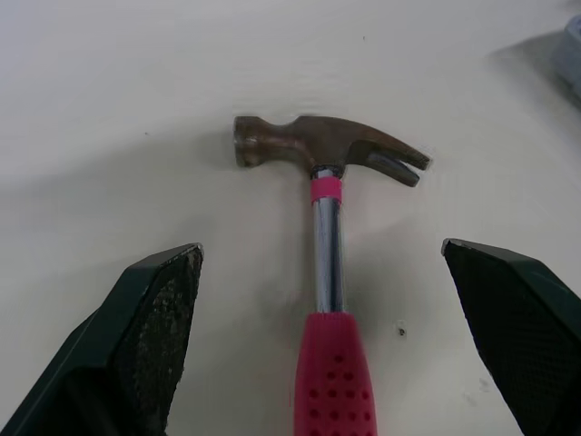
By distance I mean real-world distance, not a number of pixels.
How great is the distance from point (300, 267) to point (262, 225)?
0.075 ft

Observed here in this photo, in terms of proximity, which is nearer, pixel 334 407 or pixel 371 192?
pixel 334 407

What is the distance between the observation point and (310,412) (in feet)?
0.317

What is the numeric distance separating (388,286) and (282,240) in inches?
1.69

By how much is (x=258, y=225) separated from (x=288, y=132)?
0.040 meters

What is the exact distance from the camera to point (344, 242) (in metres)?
0.138

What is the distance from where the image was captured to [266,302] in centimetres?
12.5

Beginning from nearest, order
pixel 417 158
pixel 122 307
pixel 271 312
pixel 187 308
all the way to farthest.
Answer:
pixel 122 307 < pixel 187 308 < pixel 271 312 < pixel 417 158

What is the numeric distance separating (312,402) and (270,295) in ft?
0.130

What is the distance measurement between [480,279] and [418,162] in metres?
0.072

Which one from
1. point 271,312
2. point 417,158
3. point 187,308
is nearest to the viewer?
point 187,308

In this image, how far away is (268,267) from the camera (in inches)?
5.20

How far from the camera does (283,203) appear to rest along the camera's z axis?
0.482ft

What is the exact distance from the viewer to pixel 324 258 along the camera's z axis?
12.1cm

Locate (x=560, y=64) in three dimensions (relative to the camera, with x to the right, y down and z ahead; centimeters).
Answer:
(13.8, -7.9, 17.9)

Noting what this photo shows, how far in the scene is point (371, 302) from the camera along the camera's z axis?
12.5cm

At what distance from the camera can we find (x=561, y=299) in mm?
64

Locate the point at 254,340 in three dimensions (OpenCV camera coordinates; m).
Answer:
(-0.012, 0.040, 0.117)

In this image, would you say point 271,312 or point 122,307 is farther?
point 271,312

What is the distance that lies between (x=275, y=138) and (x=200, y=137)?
4.0cm

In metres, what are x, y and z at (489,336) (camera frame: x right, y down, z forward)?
(0.045, 0.027, 0.080)

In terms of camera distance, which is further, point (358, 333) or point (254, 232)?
point (254, 232)

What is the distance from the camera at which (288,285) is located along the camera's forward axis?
12.9cm
